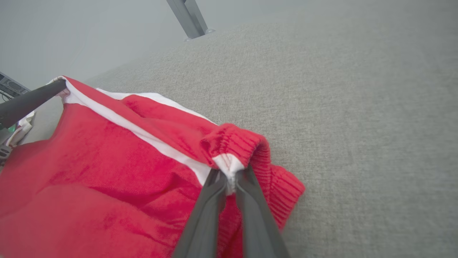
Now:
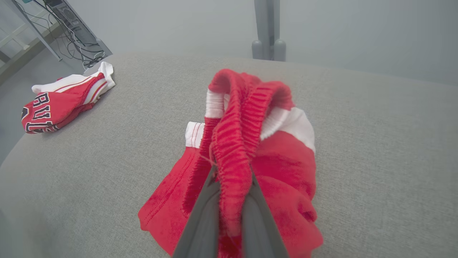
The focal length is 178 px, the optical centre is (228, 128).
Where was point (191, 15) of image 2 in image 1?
[117, 37]
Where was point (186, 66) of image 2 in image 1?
[102, 79]
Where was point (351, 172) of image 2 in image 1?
[285, 104]
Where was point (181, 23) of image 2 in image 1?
[112, 49]
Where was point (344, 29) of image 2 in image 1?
out of view
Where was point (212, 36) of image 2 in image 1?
[148, 51]
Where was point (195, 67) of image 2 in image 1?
[110, 76]
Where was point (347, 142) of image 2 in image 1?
[274, 72]
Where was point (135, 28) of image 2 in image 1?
[73, 73]
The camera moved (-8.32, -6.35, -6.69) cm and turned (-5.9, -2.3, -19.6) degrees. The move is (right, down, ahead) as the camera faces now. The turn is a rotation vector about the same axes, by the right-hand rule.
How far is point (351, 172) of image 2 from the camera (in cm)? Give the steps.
Same point in image 1: (285, 104)
Lens distortion: small
Corrected for the turn = (285, 104) rotated by (5.9, 2.3, 19.6) degrees = (302, 107)
Disparity in y = 107 - 172 = -65 px
Pixels from centre = 107 - 128 = -21 px
Depth = (focal length * move down - pixels from centre * move ahead) / disparity = (178 * (-6.35) - (-21) * (-6.69)) / (-65) = (-1130.3 - 140.49) / (-65) = -1270.79 / (-65) = 19.6 cm
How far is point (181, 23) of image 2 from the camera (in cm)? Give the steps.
Same point in image 1: (112, 49)
Lens distortion: small
Corrected for the turn = (112, 49) rotated by (5.9, 2.3, 19.6) degrees = (152, -7)
Disparity in y = -7 - 23 = -30 px
Pixels from centre = -7 - 128 = -135 px
Depth = (focal length * move down - pixels from centre * move ahead) / disparity = (178 * (-6.35) - (-135) * (-6.69)) / (-30) = (-1130.3 - 903.15) / (-30) = -2033.45 / (-30) = 67.8 cm
